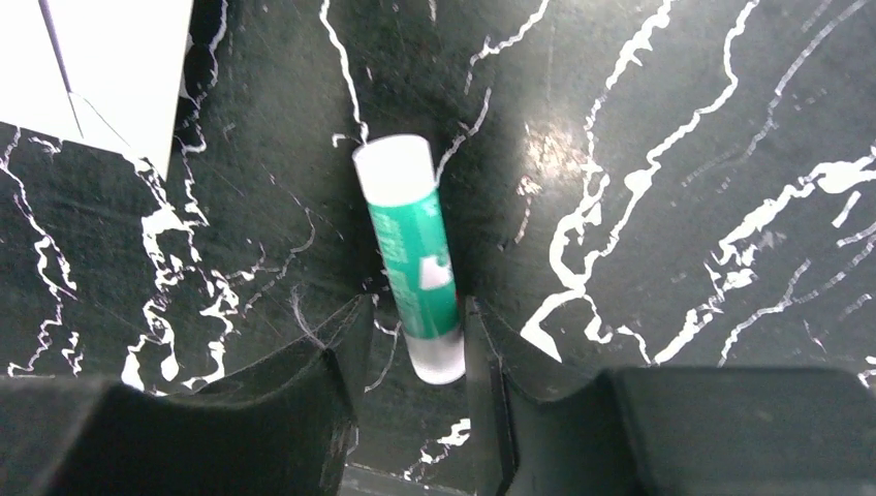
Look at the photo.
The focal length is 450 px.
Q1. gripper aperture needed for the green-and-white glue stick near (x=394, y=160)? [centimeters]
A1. 1.9 cm

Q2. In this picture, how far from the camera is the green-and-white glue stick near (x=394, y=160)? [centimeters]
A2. 11.3 cm

